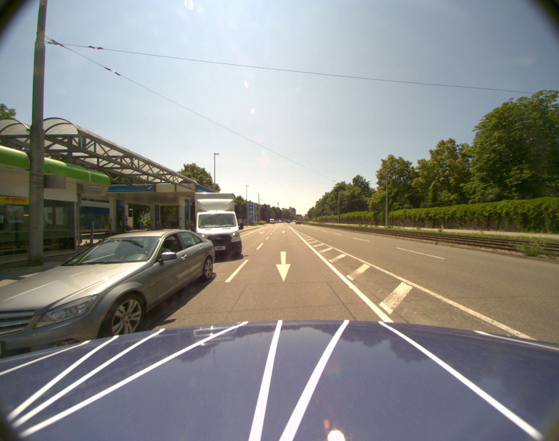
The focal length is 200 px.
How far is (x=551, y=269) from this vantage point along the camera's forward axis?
6387mm

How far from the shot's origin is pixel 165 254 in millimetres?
4272

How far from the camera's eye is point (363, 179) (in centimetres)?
7374

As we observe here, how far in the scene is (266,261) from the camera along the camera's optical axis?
26.4 ft

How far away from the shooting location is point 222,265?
25.5 ft

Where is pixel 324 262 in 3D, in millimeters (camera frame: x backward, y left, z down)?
(-7562, -1710, 1547)

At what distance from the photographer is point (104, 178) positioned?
954 centimetres

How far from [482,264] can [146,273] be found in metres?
10.0

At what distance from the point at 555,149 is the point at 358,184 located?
5730 cm

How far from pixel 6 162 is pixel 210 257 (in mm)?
7199

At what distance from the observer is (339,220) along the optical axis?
69.5 metres

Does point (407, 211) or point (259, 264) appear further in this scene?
point (407, 211)

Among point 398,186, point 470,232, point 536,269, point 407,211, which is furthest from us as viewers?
point 398,186

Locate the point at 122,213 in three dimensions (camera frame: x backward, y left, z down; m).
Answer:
(-26.37, 21.27, -1.21)

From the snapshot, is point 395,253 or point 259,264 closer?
point 259,264

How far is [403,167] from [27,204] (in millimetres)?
48169

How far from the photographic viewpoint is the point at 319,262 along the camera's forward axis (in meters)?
7.59

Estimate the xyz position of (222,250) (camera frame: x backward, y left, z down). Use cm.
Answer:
(-808, 238, 115)

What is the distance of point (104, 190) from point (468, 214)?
32.7 metres

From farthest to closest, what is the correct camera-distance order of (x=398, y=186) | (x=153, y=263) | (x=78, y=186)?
(x=398, y=186), (x=78, y=186), (x=153, y=263)

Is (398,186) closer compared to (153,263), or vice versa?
(153,263)

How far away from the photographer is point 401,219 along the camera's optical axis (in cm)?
3473

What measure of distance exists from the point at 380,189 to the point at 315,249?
38651mm
